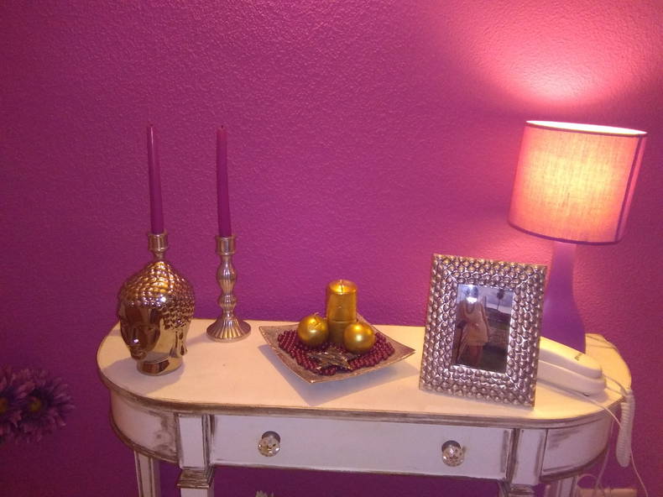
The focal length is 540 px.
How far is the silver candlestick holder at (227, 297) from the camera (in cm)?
109.1
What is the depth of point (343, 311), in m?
1.018
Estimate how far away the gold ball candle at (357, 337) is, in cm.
102.7
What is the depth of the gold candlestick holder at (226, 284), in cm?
109.1
